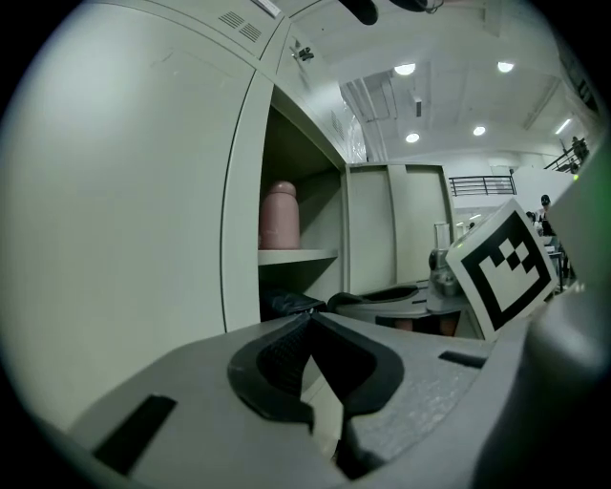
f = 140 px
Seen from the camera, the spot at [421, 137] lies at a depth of 383.8 centimetres.
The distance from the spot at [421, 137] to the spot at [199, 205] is 705.3 centimetres.
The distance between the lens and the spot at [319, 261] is 41.0 centimetres.
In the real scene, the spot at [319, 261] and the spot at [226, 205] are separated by 34.0 centimetres, point to point.
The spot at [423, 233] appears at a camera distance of 27.4 centimetres.
